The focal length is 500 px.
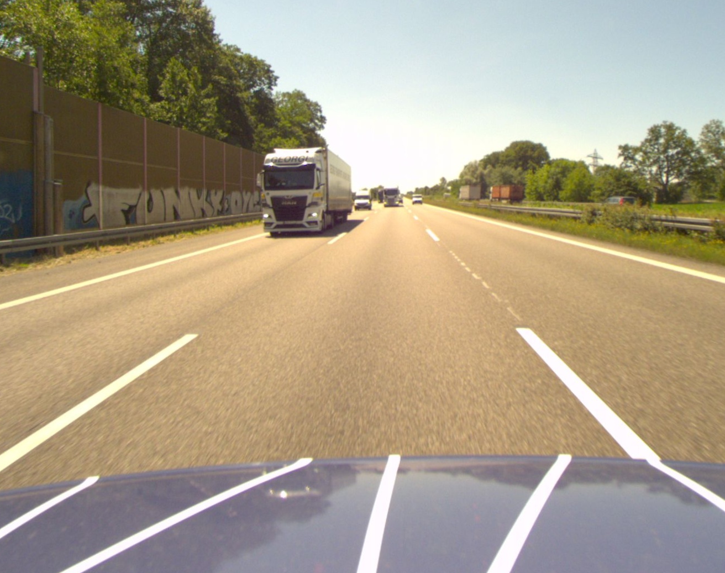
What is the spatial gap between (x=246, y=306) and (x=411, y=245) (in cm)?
912

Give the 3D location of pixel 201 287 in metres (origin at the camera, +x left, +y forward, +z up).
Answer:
(3.09, 10.18, 0.04)

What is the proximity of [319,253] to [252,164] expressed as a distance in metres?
31.6

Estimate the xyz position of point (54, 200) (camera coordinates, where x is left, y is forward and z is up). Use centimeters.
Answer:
(965, 1639, 282)

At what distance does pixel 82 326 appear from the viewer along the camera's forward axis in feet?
24.3

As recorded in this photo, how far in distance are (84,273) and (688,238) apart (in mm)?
16242

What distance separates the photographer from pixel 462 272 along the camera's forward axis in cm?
1057

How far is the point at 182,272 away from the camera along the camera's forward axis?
1238cm

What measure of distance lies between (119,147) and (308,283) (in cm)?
1803

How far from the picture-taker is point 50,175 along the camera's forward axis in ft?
54.2

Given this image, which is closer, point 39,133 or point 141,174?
point 39,133

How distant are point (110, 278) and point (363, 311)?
7.20m

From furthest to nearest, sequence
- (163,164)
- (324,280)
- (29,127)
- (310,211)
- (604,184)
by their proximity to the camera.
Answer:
(604,184) → (163,164) → (310,211) → (29,127) → (324,280)

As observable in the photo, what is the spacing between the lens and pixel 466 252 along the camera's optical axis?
1400 cm

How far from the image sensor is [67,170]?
20.1m

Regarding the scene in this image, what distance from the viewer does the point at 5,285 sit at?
11.6 metres

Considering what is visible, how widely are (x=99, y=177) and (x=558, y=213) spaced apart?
21.0m

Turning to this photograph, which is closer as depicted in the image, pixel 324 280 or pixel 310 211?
pixel 324 280

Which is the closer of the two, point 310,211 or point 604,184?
point 310,211

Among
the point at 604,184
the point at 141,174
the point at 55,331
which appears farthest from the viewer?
the point at 604,184

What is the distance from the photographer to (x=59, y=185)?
16.8 meters

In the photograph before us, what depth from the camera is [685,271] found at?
30.9 feet

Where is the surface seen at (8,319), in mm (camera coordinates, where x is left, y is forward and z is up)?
(5317, 8191, -428)
